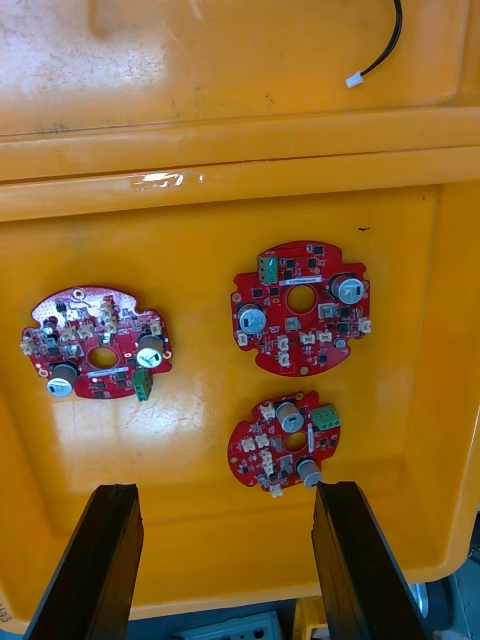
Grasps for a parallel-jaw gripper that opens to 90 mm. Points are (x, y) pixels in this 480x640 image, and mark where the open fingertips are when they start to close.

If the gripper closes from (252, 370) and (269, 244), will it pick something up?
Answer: Yes

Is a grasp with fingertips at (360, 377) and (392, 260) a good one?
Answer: No

